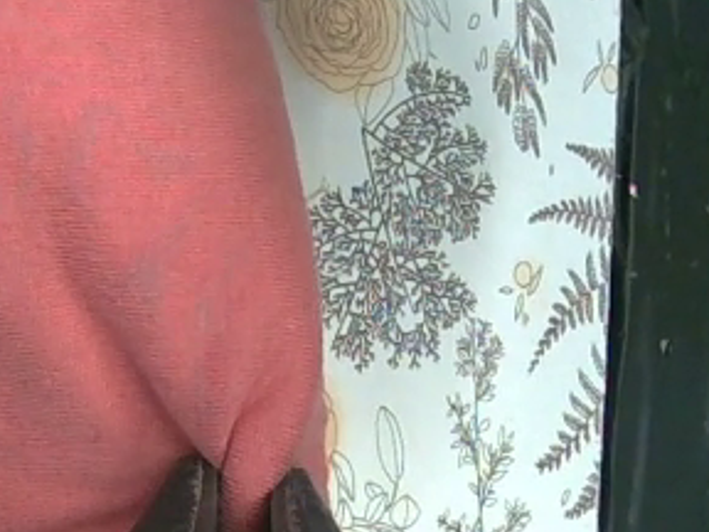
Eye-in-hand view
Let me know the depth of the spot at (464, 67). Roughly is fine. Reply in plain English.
It's about 28 centimeters away.
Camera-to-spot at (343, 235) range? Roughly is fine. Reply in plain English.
The camera is 25 centimeters from the spot at (343, 235).
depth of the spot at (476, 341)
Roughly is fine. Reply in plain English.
Estimated at 27 centimeters.
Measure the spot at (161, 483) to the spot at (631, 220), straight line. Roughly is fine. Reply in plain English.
Just about 22 centimeters.
